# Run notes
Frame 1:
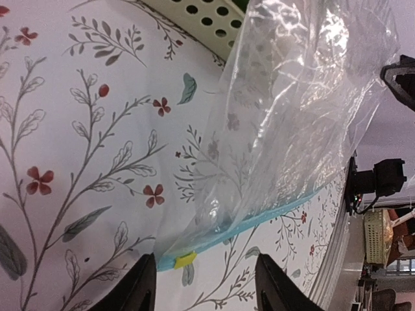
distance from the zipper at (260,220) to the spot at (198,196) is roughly 2.9 inches
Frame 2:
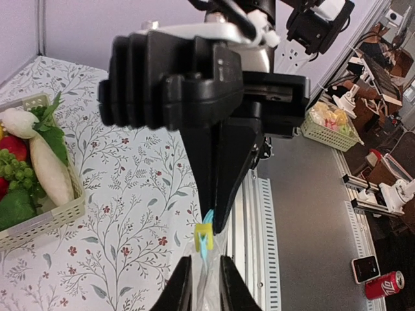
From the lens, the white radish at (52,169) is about 12.8 inches away.
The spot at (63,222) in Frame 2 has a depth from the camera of 12.7 inches.
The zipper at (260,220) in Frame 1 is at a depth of 7.3 inches.
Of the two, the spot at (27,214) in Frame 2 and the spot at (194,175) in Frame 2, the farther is the spot at (27,214) in Frame 2.
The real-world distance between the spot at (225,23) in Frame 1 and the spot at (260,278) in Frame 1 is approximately 6.3 inches.
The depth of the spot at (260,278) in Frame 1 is 3.6 inches.
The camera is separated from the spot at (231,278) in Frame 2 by 2.8 inches.
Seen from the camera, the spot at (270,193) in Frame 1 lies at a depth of 7.9 inches.
